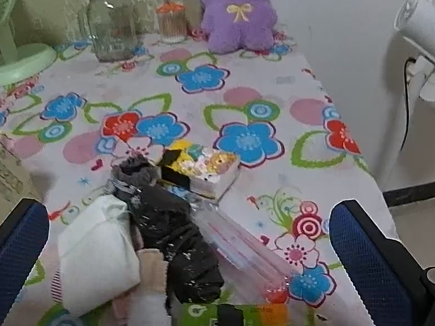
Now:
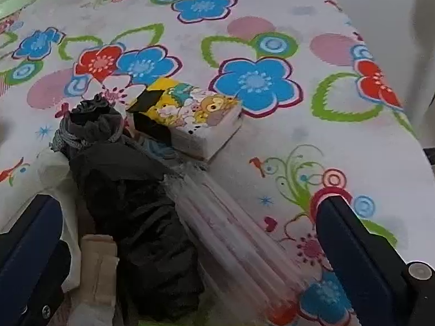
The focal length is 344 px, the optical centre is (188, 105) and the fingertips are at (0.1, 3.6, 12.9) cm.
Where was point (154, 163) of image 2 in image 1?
[182, 201]
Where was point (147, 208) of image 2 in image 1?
[181, 230]
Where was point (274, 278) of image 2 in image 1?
[273, 273]
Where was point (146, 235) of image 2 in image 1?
[183, 246]
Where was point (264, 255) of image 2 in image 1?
[265, 259]
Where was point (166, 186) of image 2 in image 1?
[191, 216]
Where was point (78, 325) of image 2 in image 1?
[140, 308]
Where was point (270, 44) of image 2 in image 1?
[258, 110]
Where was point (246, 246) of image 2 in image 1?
[251, 253]
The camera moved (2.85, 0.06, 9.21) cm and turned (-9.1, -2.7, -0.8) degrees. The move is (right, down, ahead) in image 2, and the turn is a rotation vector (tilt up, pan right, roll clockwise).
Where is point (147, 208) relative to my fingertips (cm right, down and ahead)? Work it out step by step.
Match in image 1: (181, 230)
Lens distortion: small
With the camera's turn undone = (181, 230) rotated by (9.1, 2.7, 0.8) degrees = (196, 171)
Disparity in x = 196 - 147 = 49 px
Pixels from centre = 196 - 188 = 8 px
Depth = (focal length * move right - pixels from centre * move ahead) / disparity = (344 * 2.85 - 8 * 9.21) / 49 = (980.4 - 73.68) / 49 = 906.72 / 49 = 18.5 cm
Right of the camera: about -2.3 cm
Down from the camera: about 5.8 cm
From the fingertips = (right, down, depth) - fingertips = (-2.3, 5.8, 18.5) - (0.1, 3.6, 12.9) = (-2.4, 2.2, 5.6) cm
Would the fingertips close on that exact spot? no
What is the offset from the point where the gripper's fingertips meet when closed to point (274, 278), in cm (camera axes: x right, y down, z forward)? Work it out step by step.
Match in image 1: (273, 273)
Lens distortion: too large to triangulate
Depth by eye: about 15.9 cm
Right of the camera: about 4.5 cm
Down from the camera: about 9.1 cm
From the fingertips = (right, down, depth) - fingertips = (4.5, 9.1, 15.9) - (0.1, 3.6, 12.9) = (4.4, 5.5, 3.0) cm
Would the fingertips close on that exact spot? no
